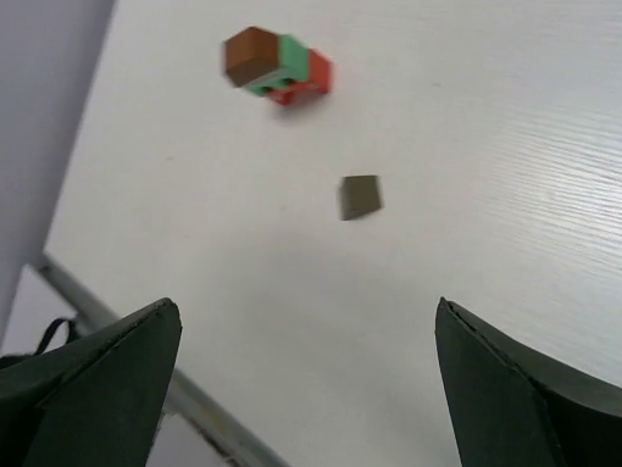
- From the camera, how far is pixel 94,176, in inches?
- 27 inches
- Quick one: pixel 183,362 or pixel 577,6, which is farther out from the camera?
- Pixel 183,362
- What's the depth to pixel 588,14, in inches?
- 12 inches
